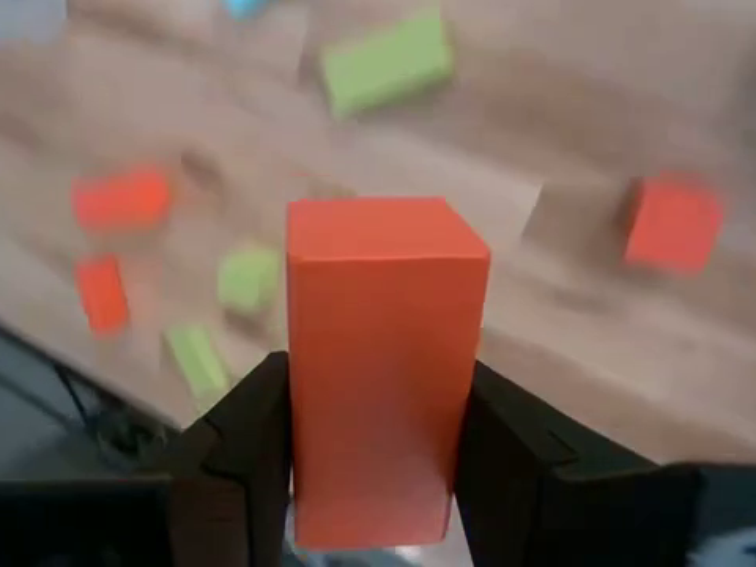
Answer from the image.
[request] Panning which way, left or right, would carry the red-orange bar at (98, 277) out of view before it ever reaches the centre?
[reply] right
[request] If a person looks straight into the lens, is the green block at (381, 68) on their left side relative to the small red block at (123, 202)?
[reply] yes
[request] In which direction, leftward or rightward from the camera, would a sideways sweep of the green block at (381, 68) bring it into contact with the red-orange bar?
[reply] leftward
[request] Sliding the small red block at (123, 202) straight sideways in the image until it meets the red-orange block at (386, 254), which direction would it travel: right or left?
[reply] right
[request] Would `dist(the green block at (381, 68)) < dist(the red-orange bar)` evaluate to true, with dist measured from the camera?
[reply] yes
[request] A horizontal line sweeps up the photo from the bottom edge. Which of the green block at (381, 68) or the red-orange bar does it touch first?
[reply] the red-orange bar
